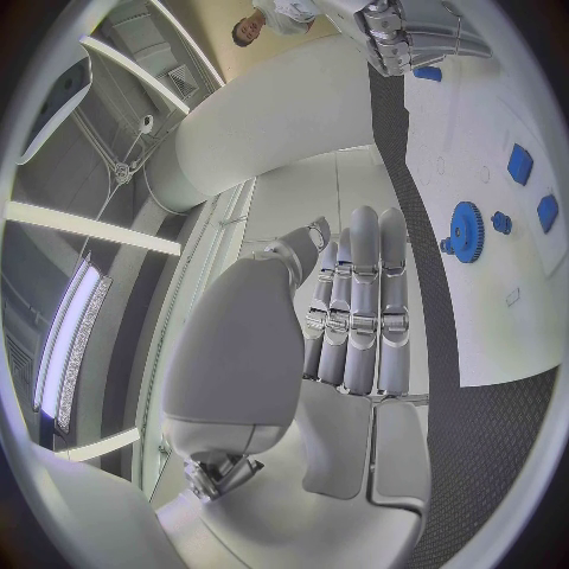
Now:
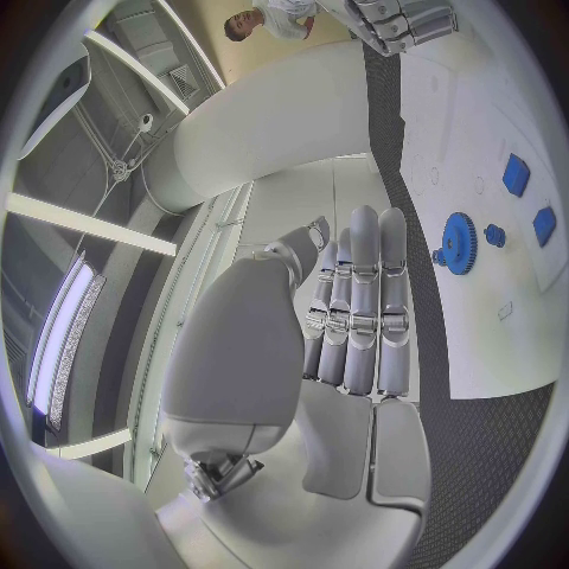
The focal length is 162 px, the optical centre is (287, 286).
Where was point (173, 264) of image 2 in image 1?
[178, 264]
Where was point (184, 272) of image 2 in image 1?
[189, 270]
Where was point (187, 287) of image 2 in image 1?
[193, 286]
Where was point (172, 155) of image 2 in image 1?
[174, 155]
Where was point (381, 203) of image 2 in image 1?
[386, 194]
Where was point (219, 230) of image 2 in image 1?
[223, 228]
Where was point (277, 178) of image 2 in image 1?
[280, 173]
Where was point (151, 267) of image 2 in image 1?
[156, 267]
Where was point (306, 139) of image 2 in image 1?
[308, 133]
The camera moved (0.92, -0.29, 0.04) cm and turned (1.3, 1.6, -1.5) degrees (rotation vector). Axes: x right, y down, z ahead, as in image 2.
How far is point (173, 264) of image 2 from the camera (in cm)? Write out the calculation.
Same point in image 1: (178, 264)
Lens distortion: too large to triangulate
Depth: about 128.1 cm
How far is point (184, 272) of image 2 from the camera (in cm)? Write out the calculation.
Same point in image 1: (189, 270)
Lens distortion: too large to triangulate
Depth: about 142.0 cm
